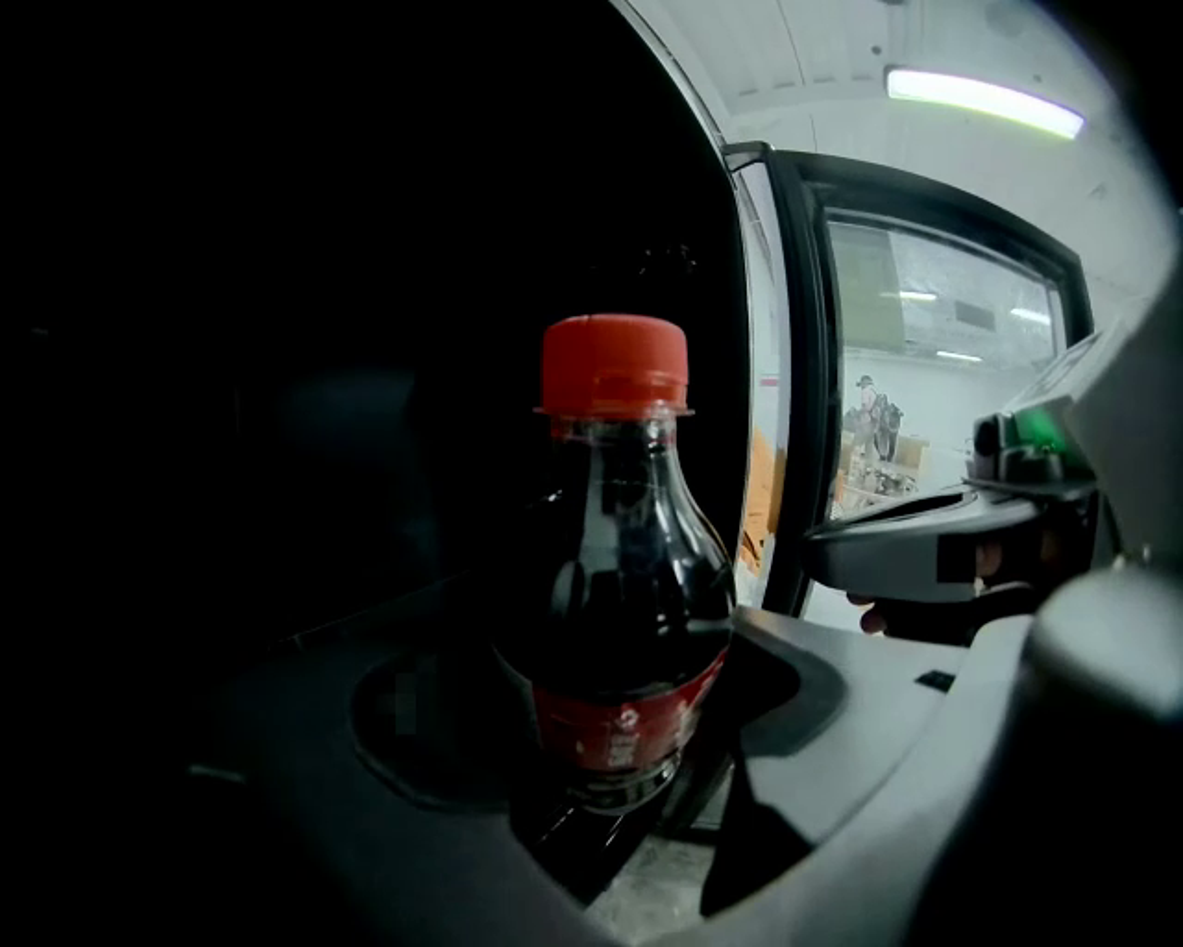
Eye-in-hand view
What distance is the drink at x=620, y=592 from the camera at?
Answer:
3 inches.
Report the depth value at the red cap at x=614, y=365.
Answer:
3 inches.
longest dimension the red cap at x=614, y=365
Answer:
2 inches.
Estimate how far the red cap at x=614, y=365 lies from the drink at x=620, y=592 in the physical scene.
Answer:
3 inches.
